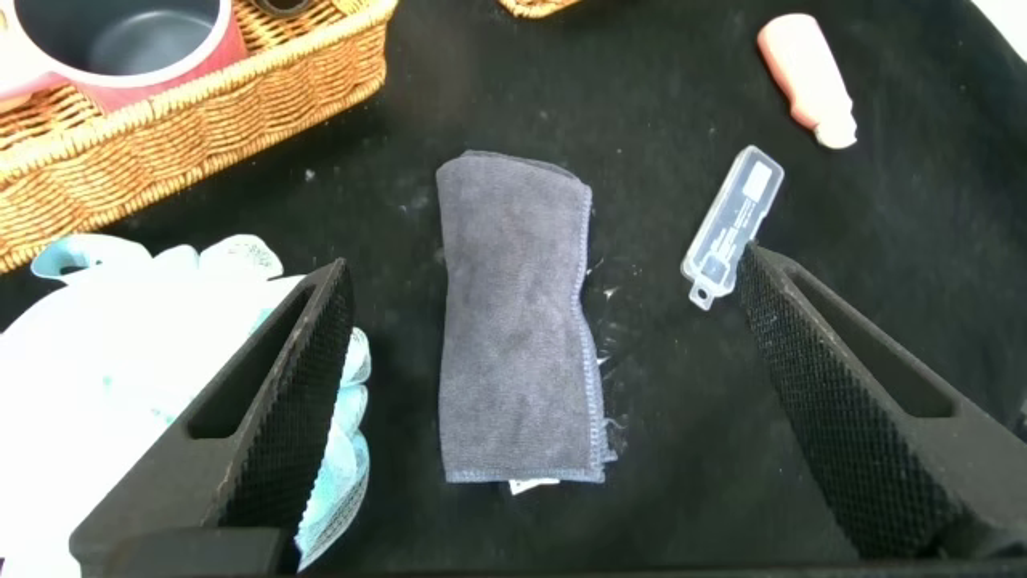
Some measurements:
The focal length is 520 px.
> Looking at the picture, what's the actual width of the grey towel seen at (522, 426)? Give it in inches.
Close to 3.0 in.
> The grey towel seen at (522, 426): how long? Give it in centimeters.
I'd put the grey towel seen at (522, 426) at 17.2 cm.
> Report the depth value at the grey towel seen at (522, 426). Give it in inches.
10.4 in or so.
